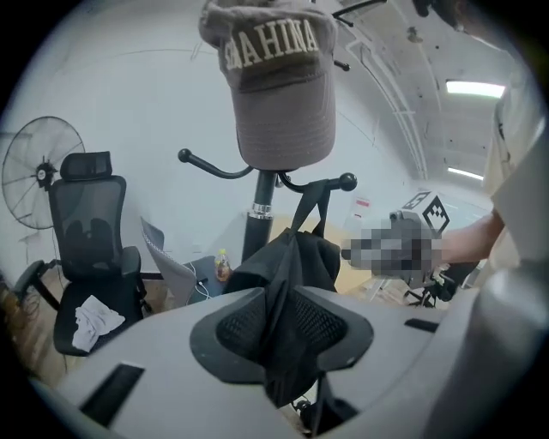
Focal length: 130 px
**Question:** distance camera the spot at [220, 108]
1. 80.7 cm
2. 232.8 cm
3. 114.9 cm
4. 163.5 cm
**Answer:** 1.

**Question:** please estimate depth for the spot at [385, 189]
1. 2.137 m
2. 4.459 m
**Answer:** 1.

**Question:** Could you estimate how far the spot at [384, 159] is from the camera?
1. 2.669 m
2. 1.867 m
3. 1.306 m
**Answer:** 2.

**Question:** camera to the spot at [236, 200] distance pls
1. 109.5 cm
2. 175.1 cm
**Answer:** 1.

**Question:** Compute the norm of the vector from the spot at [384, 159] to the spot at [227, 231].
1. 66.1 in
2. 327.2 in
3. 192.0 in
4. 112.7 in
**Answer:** 4.

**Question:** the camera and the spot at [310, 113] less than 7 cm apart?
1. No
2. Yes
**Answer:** 1.

